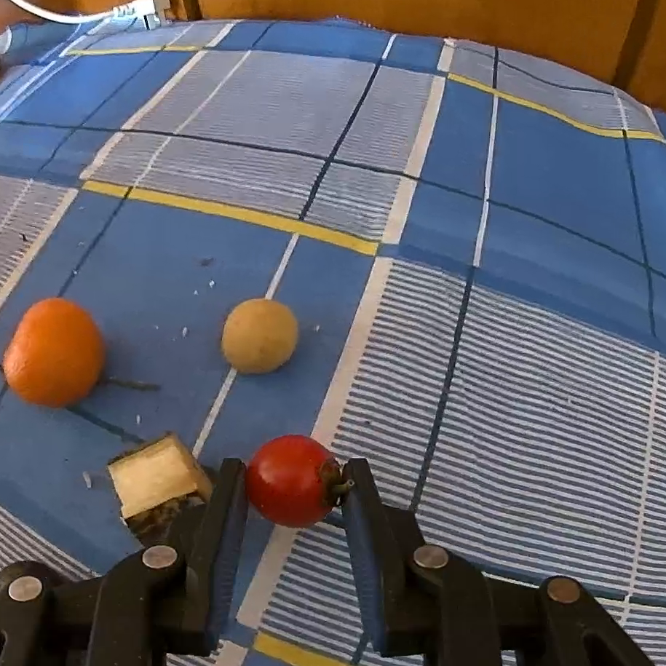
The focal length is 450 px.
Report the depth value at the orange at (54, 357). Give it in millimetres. 140
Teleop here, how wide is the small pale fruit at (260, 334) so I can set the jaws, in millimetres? 26
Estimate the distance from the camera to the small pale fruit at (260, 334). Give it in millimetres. 150
